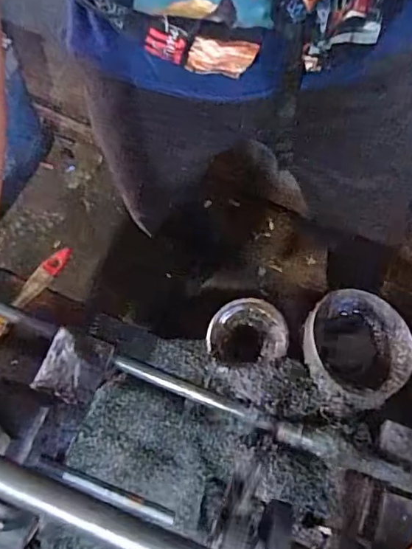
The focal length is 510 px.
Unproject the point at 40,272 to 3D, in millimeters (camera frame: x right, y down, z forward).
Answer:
(-183, -2, 573)

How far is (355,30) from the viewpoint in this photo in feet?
1.564

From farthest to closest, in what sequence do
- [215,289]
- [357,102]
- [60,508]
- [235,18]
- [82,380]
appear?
[215,289], [357,102], [82,380], [235,18], [60,508]

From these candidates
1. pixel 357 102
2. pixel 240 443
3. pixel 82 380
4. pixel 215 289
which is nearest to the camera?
pixel 82 380

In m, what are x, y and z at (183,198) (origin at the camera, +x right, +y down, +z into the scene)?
(-0.054, -0.187, 1.266)

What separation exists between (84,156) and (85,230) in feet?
0.693

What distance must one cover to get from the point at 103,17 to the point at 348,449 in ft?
1.570

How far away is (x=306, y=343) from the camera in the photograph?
522 millimetres

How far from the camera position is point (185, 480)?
0.884 m

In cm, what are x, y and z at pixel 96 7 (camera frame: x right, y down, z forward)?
(-10.8, -26.6, 51.3)

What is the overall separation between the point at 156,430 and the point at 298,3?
0.755m

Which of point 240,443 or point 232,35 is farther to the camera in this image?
point 240,443

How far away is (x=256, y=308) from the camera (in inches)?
22.08

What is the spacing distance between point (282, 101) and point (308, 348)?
0.270 meters

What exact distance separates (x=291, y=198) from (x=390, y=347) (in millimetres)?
843

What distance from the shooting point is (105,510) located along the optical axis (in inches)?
10.46

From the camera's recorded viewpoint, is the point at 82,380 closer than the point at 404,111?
Yes

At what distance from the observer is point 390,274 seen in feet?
4.126

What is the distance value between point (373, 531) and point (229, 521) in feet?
0.479

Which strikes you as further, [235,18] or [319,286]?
[319,286]

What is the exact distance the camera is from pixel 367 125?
1.894 feet

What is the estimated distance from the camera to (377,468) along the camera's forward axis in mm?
457

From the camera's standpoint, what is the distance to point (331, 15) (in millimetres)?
447
